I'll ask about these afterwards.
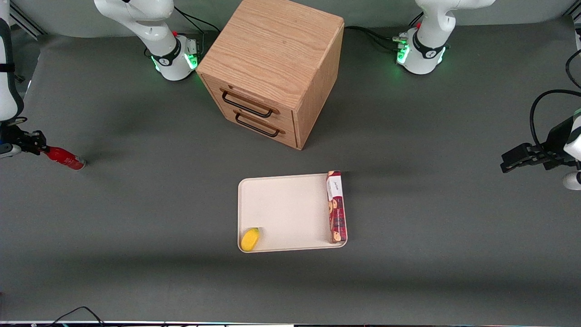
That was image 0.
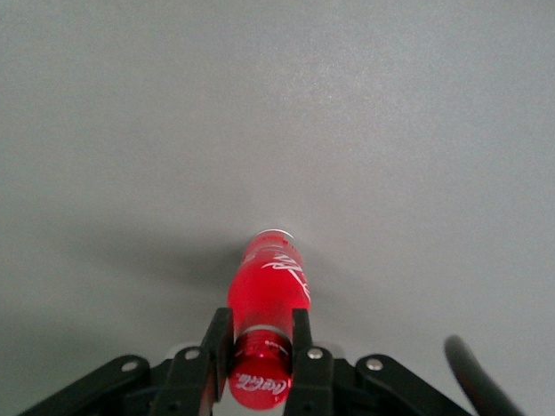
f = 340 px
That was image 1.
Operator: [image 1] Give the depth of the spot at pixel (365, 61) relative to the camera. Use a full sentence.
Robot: Looking through the camera, the spot at pixel (365, 61) is about 276 millimetres away.
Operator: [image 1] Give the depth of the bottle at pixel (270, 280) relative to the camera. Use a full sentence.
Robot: The range from the camera to the bottle at pixel (270, 280) is 175 millimetres.
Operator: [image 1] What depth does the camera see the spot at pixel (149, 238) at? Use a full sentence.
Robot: The distance between the lens and the spot at pixel (149, 238) is 299 millimetres.
